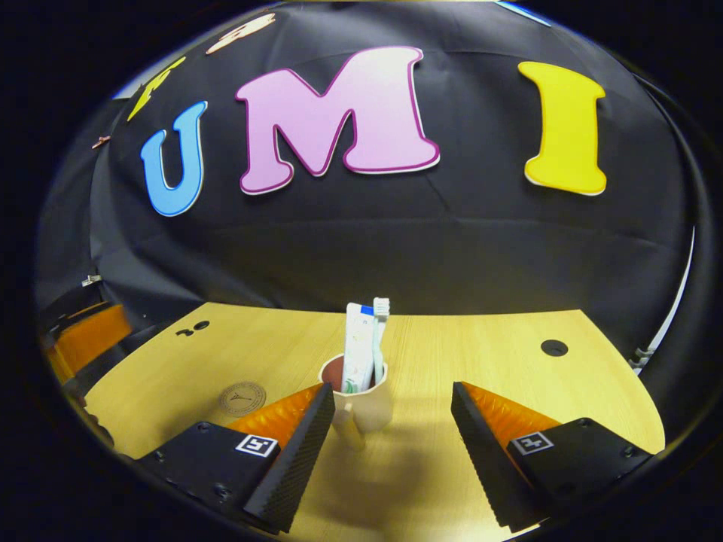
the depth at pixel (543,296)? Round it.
Roughly 16 inches.

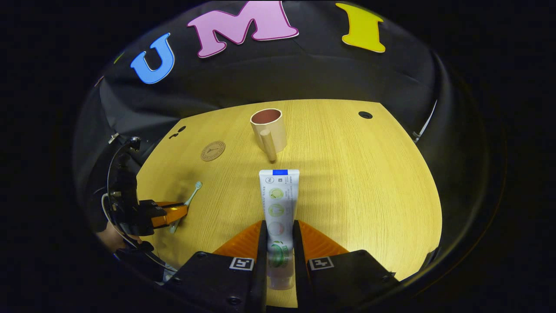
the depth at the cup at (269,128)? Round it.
Roughly 12 inches.

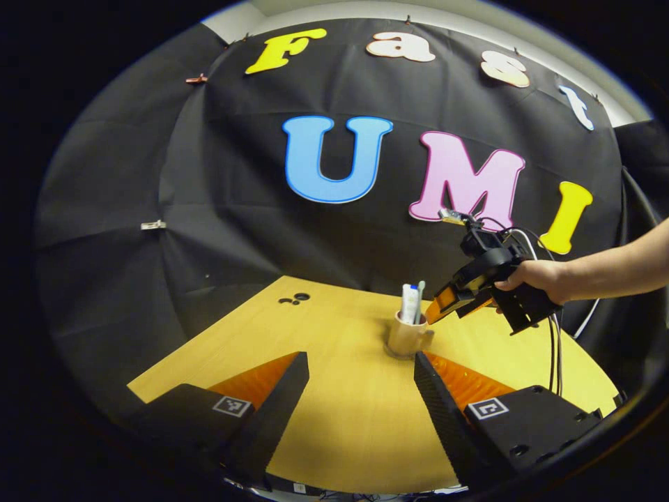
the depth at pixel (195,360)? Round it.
Roughly 13 inches.

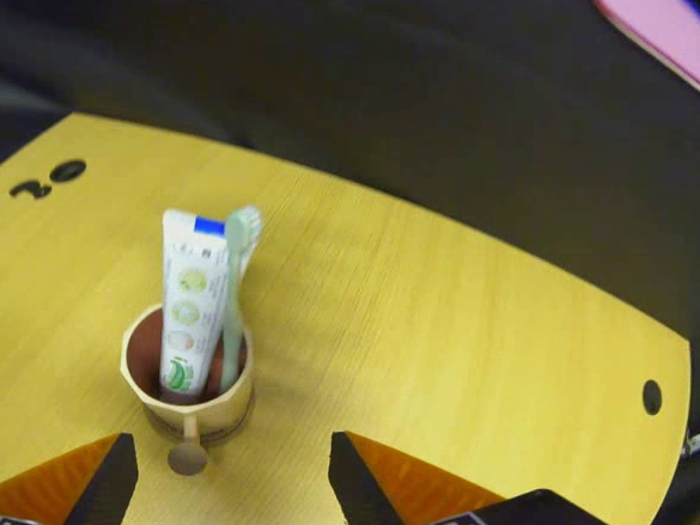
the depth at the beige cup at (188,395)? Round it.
Roughly 8 inches.

